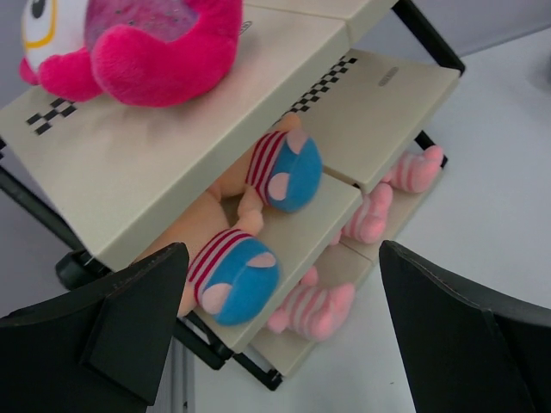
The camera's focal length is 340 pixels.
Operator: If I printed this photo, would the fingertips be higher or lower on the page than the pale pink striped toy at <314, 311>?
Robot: higher
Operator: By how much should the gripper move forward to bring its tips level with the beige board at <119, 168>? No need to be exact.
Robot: 3 in
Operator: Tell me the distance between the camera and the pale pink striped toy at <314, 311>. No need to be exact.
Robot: 19 in
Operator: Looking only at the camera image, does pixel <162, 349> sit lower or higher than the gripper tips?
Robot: lower
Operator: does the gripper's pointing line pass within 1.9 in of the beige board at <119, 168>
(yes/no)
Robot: no
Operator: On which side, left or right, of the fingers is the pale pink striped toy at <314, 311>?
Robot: right
